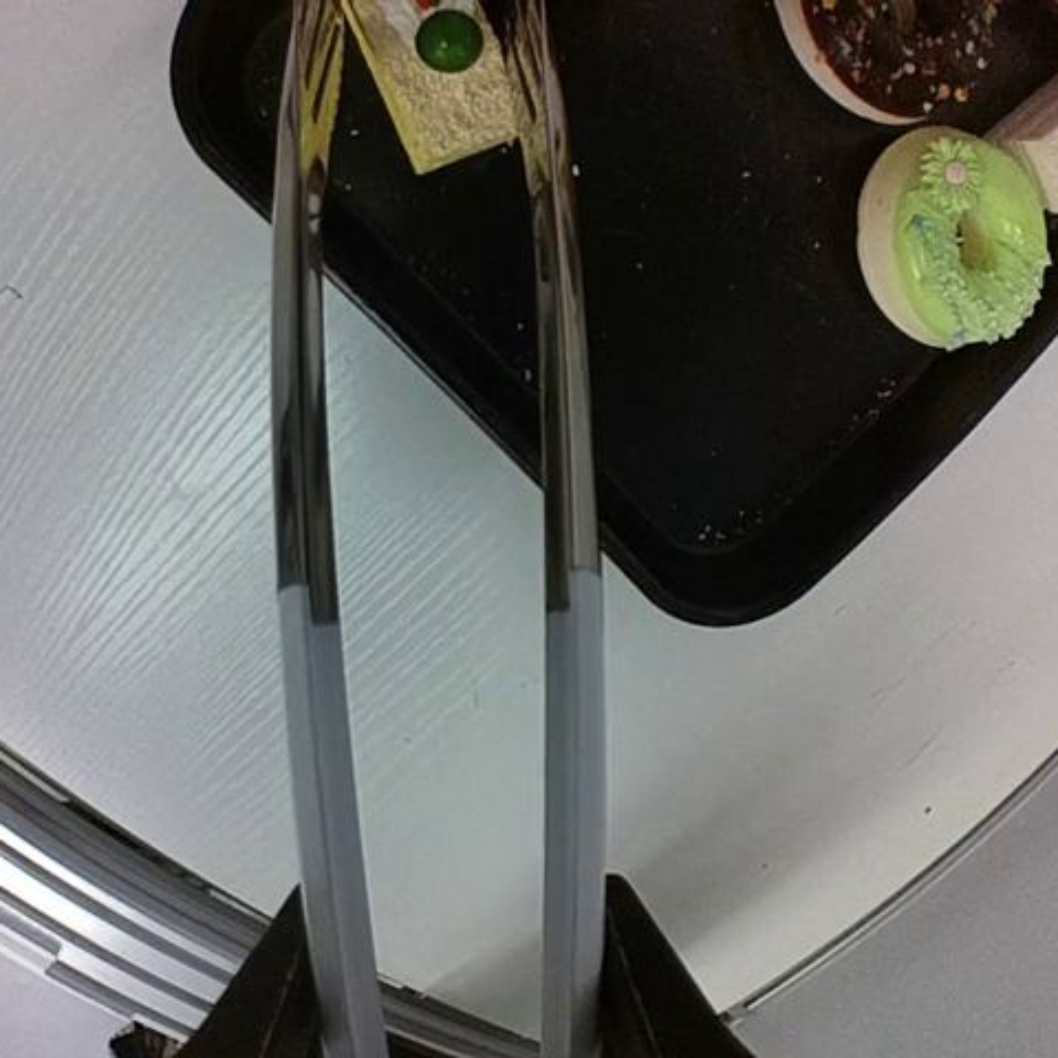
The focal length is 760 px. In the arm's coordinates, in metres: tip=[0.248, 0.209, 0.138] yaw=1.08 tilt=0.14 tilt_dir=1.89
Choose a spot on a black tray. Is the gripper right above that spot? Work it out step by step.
Black tray: pixel (770, 417)
Where the gripper would land: (415, 537)
Gap right in the picture ~ 0.110 m
Gap up in the picture ~ 0.035 m
Picture right, in the arm's axes = (cos(yaw), sin(yaw)) = (cos(1.08), sin(1.08)) = (0.471, 0.882)
Picture up, in the arm's axes = (-sin(yaw), cos(yaw)) = (-0.882, 0.471)
Move = gap right * picture right + gap up * picture up = 0.110 * (0.471, 0.882) + 0.035 * (-0.882, 0.471) = (0.021, 0.114) m
Goal = tip + move = (0.248, 0.209) + (0.021, 0.114) = (0.269, 0.323) m
Length of the move = sqrt(0.021**2 + 0.114**2) = 0.116 m
Lined up (within 0.02 m)? 0.116 >= 0.02, so no
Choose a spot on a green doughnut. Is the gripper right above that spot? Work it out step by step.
Green doughnut: pixel (955, 258)
Where the gripper would land: (415, 537)
Gap right in the picture ~ 0.151 m
Gap up in the picture ~ 0.090 m
Picture right, in the arm's axes = (cos(yaw), sin(yaw)) = (cos(1.08), sin(1.08)) = (0.471, 0.882)
Picture up, in the arm's axes = (-sin(yaw), cos(yaw)) = (-0.882, 0.471)
Move = gap right * picture right + gap up * picture up = 0.151 * (0.471, 0.882) + 0.090 * (-0.882, 0.471) = (-0.008, 0.176) m
Goal = tip + move = (0.248, 0.209) + (-0.008, 0.176) = (0.240, 0.385) m
Length of the move = sqrt((-0.008)**2 + 0.176**2) = 0.176 m
Lined up (within 0.02 m)? 0.176 >= 0.02, so no
